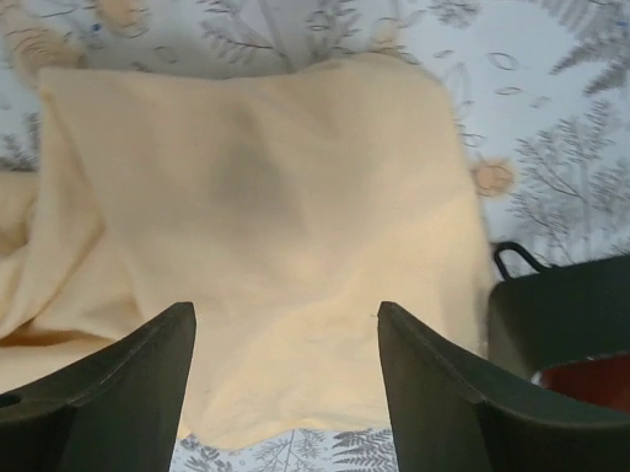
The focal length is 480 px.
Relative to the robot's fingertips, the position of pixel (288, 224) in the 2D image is higher.
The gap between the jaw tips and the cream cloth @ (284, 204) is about 4.9cm.
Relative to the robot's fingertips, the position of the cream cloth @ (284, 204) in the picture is higher.
